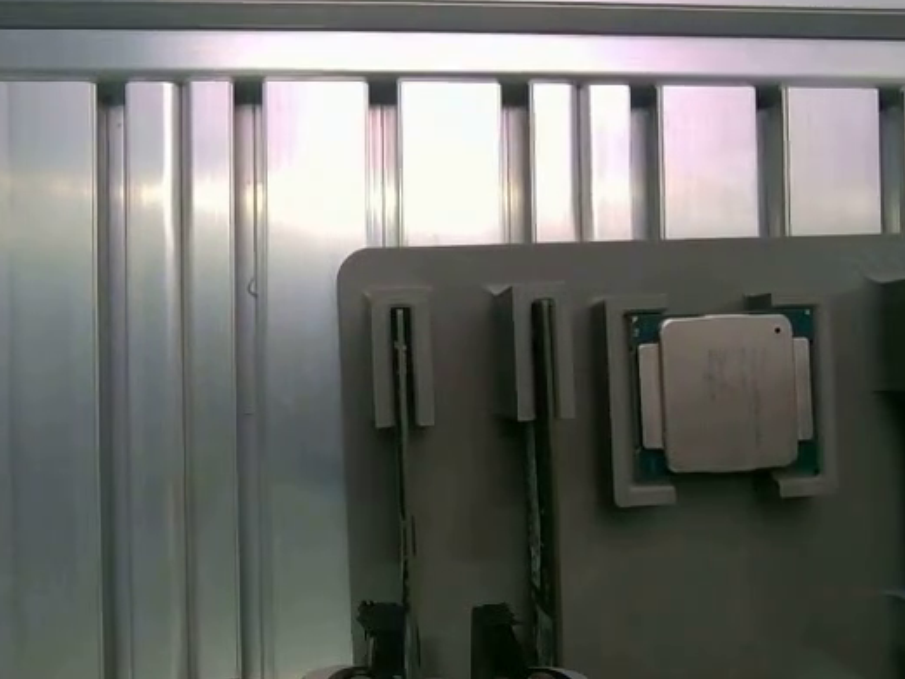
The breadth of the square silver-lidded processor chip at x=728, y=363 is about four centimetres.
